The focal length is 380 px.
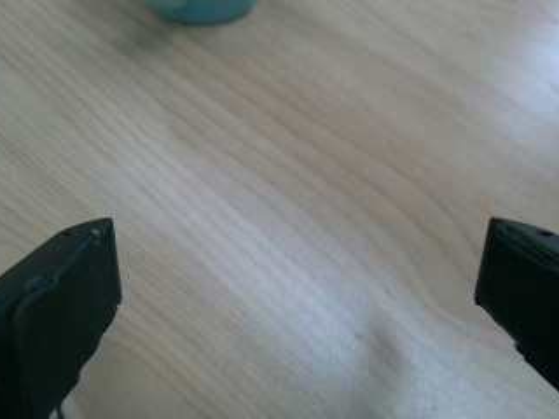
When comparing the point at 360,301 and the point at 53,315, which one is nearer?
the point at 53,315

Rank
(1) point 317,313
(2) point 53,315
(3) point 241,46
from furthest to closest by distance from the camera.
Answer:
1. (3) point 241,46
2. (1) point 317,313
3. (2) point 53,315

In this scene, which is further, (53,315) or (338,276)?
(338,276)

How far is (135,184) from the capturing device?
15.6 cm

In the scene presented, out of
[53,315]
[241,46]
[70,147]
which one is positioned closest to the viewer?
[53,315]

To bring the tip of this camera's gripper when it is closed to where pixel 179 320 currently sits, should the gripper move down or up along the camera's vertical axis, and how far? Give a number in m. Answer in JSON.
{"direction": "down", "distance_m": 0.033}

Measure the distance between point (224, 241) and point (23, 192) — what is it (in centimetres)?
8.7

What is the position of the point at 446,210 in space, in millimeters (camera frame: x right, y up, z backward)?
(68, 0, -157)

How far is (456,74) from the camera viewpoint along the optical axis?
19.5 centimetres

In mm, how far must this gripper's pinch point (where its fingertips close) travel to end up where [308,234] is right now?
38

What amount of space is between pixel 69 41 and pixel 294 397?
0.202 meters

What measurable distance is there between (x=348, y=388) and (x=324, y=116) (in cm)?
11.5

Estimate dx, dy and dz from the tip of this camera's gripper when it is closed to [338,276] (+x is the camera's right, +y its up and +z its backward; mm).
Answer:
(18, -19, -30)

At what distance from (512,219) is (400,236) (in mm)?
48

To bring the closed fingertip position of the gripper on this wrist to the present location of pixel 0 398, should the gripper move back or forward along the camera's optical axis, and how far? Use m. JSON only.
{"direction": "back", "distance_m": 0.056}

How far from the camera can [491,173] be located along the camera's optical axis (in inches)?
6.58

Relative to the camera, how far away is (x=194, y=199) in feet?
0.505

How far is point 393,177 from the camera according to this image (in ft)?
0.538

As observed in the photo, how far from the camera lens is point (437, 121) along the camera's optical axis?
180mm

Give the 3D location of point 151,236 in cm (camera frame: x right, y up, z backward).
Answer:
(-5.0, -1.1, -14.6)

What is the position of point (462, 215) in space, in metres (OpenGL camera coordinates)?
(0.074, -0.002, -0.157)

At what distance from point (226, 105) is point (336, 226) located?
7.8cm

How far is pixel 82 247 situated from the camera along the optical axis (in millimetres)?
74

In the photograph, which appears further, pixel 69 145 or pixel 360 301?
pixel 69 145

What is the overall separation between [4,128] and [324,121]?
146 millimetres

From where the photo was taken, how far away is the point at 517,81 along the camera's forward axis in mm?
195

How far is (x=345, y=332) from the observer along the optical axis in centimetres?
13.3
